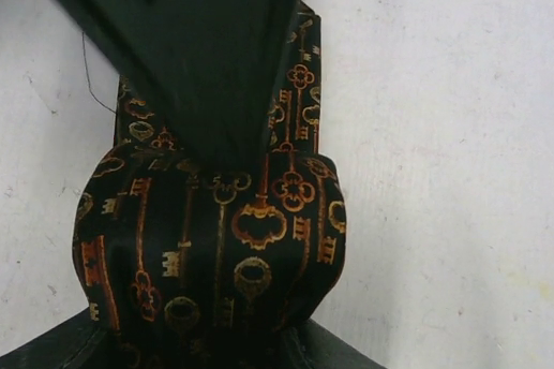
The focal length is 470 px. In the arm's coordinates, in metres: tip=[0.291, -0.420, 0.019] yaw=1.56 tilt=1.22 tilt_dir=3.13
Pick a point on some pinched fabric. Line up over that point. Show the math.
Pinched fabric: pixel (211, 248)
Going straight down, the gripper lands at: (204, 288)
Error right in the picture ≈ 0.003 m
Error up in the picture ≈ -0.005 m (measured parallel to the ground, though from here the point appears above the landing spot)
Picture right, in the arm's axes = (cos(yaw), sin(yaw)) = (cos(1.56), sin(1.56)) = (0.011, 1.000)
Picture up, in the arm's axes = (-sin(yaw), cos(yaw)) = (-1.000, 0.011)
Move = error right × picture right + error up × picture up = 0.003 × (0.011, 1.000) + (-0.005) × (-1.000, 0.011) = (0.005, 0.003) m
Target = tip + move = (0.291, -0.420) + (0.005, 0.003) = (0.296, -0.417) m
Length of the move = √(0.005² + 0.003²) = 0.006 m
Lined up to begin with (within 0.02 m)? 0.006 < 0.02, so yes
